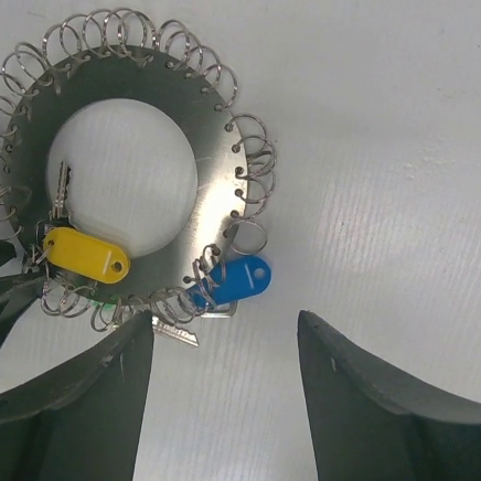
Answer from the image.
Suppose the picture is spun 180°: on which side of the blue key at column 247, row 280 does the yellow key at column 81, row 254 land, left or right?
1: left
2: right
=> 2
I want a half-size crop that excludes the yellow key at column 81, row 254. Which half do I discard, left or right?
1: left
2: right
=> 1
